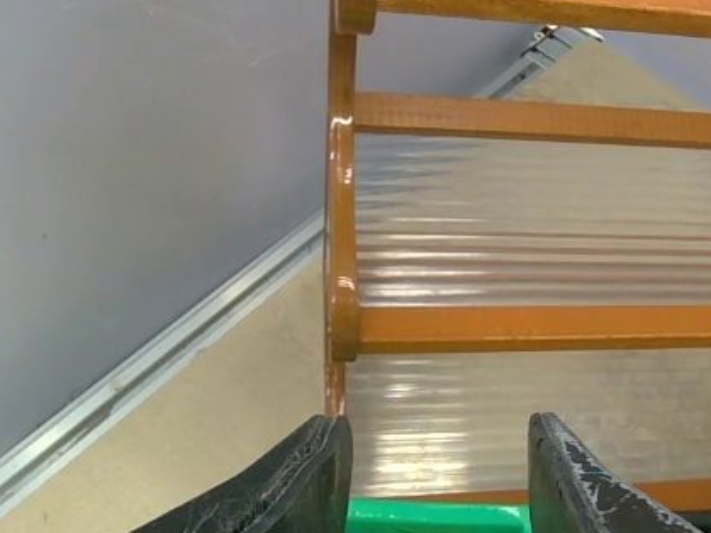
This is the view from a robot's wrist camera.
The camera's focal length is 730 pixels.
[request] The surface at [141, 117] to the surface at [671, 107], how far?
[reply] 456 mm
[request] Camera distance of the surface at [313, 521]?
[reply] 109 mm
[request] The surface at [177, 386] is it farther from camera than the surface at [671, 107]?
[reply] no
[request] Which one's nearer, the surface at [243, 157] or the surface at [141, 117]?
[reply] the surface at [141, 117]
[request] Q: distance between the surface at [177, 386] and the surface at [313, 521]?
[reply] 364 mm
[request] At what distance from the camera does the surface at [56, 469] appear?
[reply] 433 mm
[request] What depth would a depth sensor at the camera report for the surface at [163, 190]?
[reply] 445 mm
[request] Give the 3D distance separating the surface at [56, 469] and the surface at [243, 157].
[reply] 212 mm
